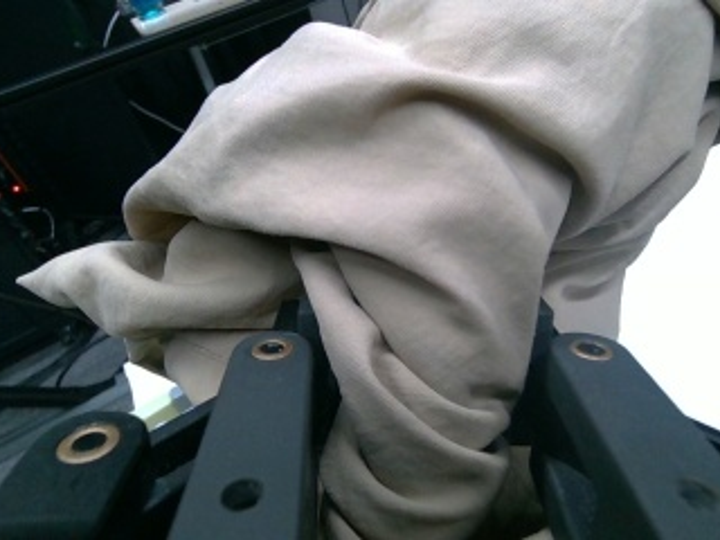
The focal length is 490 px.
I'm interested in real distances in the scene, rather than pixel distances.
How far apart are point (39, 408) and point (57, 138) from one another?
0.895m

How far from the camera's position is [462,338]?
0.075 m

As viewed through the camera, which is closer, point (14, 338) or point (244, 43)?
point (14, 338)

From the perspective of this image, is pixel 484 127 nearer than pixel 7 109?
Yes

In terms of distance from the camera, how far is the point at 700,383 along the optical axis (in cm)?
30.4

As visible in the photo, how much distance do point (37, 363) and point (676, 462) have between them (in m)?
1.677

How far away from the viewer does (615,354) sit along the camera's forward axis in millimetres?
74

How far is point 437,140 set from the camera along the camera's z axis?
0.246 feet

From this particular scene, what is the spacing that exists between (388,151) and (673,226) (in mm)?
417

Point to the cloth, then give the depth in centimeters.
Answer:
(421,259), 7.3 centimeters

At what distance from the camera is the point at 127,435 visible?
0.204 ft

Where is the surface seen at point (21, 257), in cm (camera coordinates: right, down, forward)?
(-91.1, -3.3, 132.4)

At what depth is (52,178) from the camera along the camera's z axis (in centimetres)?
177.3

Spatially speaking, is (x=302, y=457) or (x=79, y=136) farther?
(x=79, y=136)

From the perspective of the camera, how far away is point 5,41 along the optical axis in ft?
4.459

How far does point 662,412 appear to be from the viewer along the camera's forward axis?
62 mm

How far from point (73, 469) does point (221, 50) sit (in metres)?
2.055

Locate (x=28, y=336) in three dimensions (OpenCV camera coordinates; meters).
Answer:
(-0.939, 0.188, 1.392)
